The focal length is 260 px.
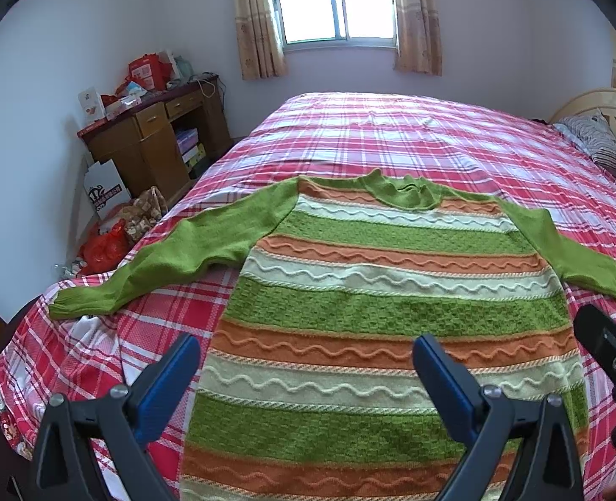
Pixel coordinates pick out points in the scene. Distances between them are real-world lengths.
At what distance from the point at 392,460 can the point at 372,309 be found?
0.146 metres

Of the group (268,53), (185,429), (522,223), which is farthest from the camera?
(268,53)

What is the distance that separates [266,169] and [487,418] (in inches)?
20.23

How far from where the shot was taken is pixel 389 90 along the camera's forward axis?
5.821ft

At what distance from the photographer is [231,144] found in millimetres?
2260

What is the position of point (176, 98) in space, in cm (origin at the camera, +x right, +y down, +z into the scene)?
(-91.0, -108.4, 142.7)

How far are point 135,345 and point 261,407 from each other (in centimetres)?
16.3

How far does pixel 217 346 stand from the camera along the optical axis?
228 mm

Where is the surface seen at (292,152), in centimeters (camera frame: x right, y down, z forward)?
(-3.3, -22.0, 55.1)

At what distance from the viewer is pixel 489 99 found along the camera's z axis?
60.37 inches

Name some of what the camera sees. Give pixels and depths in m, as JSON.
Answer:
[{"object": "wooden desk", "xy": [150, 139], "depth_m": 1.267}, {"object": "red plaid spread", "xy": [418, 135], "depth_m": 0.622}, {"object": "small knit sweater", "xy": [379, 308], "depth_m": 0.249}]

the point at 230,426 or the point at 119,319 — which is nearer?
the point at 230,426

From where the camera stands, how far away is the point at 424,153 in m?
0.528

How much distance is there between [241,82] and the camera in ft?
6.200

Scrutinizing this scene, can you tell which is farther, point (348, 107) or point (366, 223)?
point (348, 107)

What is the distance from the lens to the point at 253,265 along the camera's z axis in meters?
0.287

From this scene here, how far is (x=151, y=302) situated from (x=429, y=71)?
7.226 ft

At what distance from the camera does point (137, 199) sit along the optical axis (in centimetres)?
133.4
